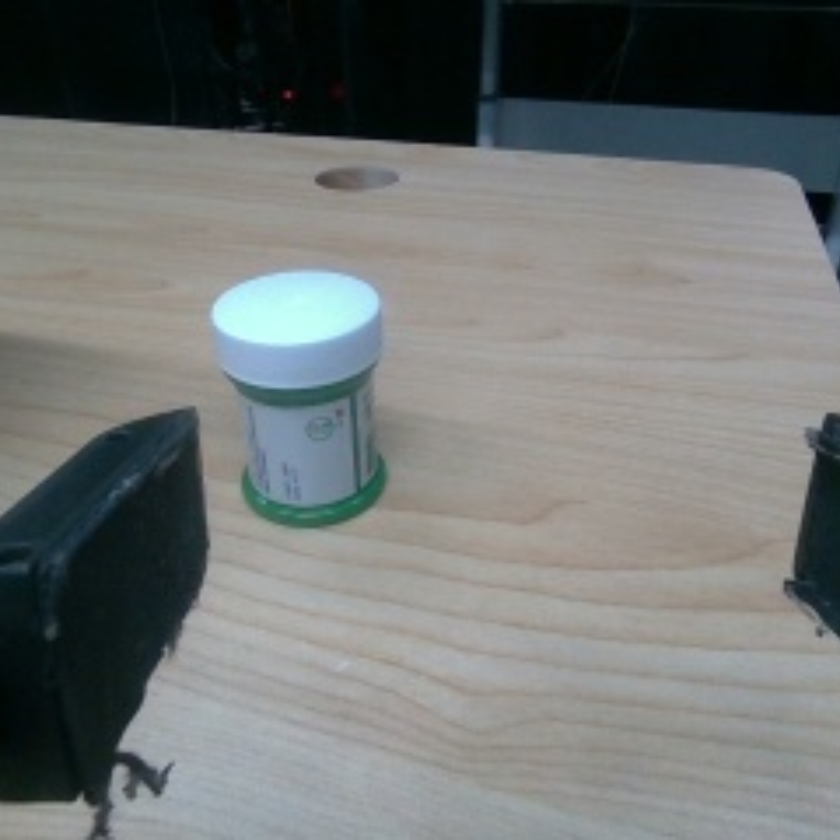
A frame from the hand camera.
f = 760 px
Width of the white lid seen at (295, 320) greater than 8 centimetres? (yes/no) Answer: No
What distance separates the white lid seen at (295, 320) from the camera? Answer: Along the camera's viewing axis, the white lid seen at (295, 320) is 17.6 centimetres out.
